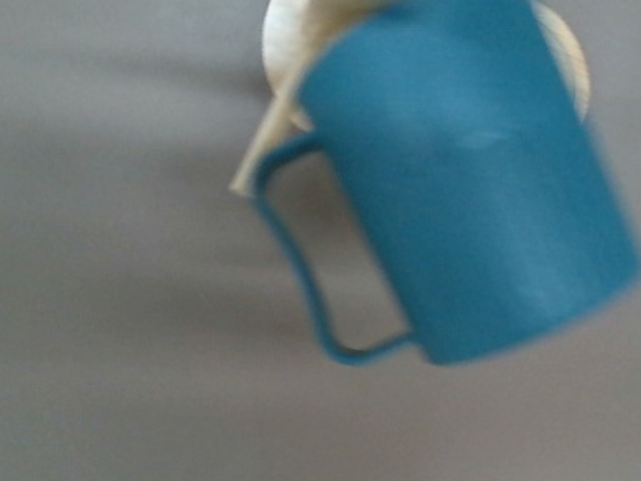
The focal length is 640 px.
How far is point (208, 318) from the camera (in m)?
0.446
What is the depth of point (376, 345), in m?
0.472
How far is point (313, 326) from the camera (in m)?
0.453
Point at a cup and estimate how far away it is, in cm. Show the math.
Position in the image: (455, 142)
Edges: (363, 22), (496, 351)
Size in pixels = sqrt((496 - 363)**2 + (351 - 22)**2) = 355 px
Actual size ~ 10.6 cm
Distance from the camera = focal length * actual size / size in pixels = 640 * 10.6 / 355 = 19.1 cm
